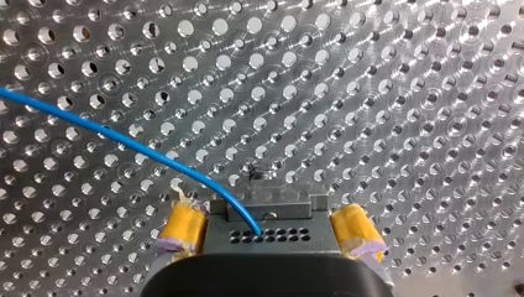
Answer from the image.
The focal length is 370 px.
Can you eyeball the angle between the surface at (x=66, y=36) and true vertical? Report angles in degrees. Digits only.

90

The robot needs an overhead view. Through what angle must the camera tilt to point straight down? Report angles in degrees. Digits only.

22

